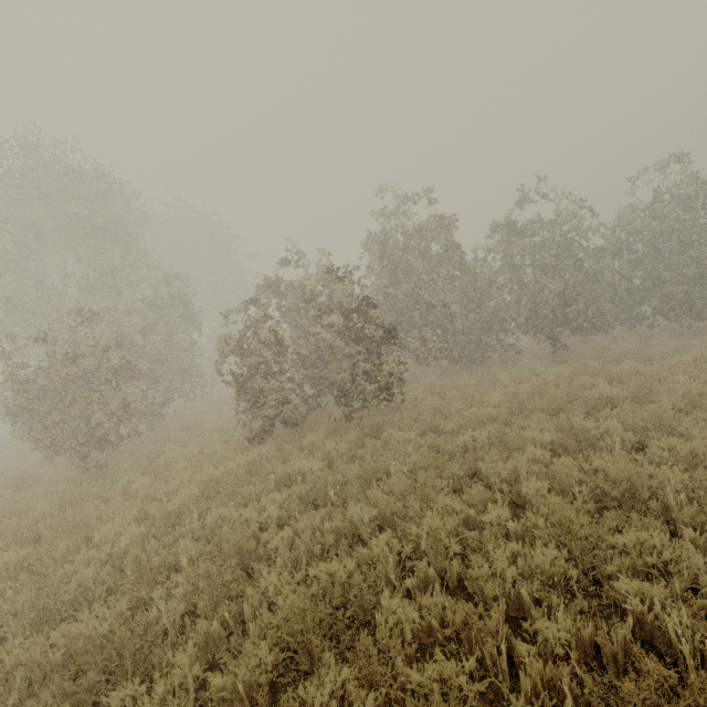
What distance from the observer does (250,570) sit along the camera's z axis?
14.2ft

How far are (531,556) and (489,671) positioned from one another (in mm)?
1530

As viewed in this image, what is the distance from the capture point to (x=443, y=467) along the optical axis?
21.2 ft

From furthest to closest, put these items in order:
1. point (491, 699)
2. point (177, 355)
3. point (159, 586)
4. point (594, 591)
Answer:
1. point (177, 355)
2. point (159, 586)
3. point (594, 591)
4. point (491, 699)

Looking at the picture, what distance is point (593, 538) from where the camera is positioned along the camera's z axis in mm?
4082

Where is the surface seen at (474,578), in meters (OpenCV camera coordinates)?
(1.32, 2.45, 3.85)

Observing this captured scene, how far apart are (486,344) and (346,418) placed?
783 centimetres

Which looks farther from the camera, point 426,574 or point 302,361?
point 302,361

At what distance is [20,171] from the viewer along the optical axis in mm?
12820

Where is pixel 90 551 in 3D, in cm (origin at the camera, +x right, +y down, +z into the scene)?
(-383, 288, 513)

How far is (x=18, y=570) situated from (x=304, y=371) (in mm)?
7339

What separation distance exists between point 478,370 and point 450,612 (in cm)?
1078

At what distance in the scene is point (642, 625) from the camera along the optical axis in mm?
3258

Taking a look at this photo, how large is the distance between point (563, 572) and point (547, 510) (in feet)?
3.31

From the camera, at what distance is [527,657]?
3051mm

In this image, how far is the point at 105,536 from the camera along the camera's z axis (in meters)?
5.86

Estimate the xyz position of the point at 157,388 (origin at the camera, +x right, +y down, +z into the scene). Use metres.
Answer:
(-7.53, 1.34, 13.58)

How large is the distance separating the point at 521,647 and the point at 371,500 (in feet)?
9.43

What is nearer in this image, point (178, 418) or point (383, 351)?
point (383, 351)

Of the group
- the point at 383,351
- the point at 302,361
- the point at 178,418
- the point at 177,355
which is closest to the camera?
the point at 302,361

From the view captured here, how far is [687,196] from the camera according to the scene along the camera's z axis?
13.6 m

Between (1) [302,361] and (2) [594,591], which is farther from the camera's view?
(1) [302,361]

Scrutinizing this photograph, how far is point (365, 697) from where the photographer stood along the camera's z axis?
9.19 feet
